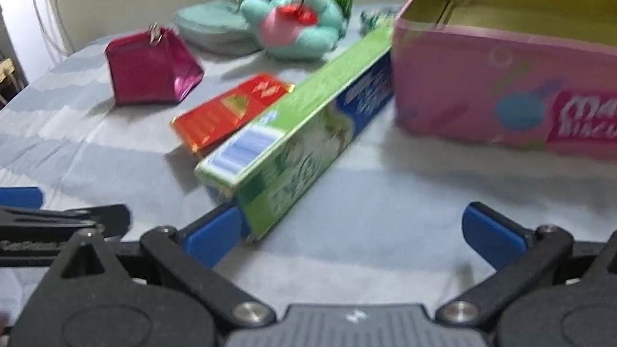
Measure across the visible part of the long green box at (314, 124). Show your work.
Actual span: about 4.8 cm
Endpoints: (290, 93), (339, 155)
Span in pixels = sqrt((339 - 290)^2 + (155 - 93)^2) = 79 px
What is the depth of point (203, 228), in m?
0.104
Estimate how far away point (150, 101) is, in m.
0.309
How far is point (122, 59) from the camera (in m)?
0.302
